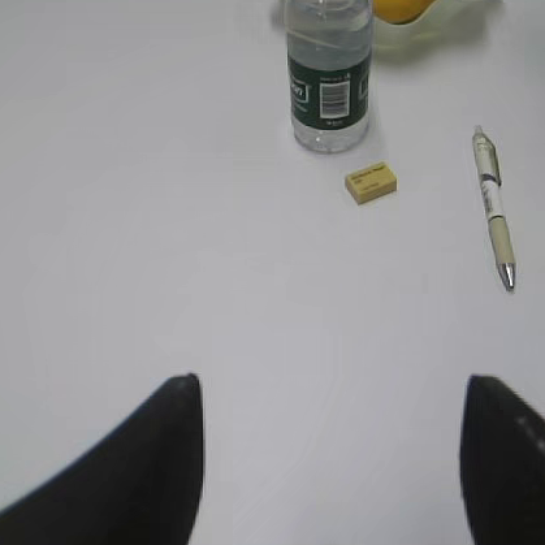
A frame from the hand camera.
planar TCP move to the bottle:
right 0.4 cm and up 6.7 cm
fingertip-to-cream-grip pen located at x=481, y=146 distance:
38.9 cm
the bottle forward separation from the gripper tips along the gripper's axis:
32.5 cm
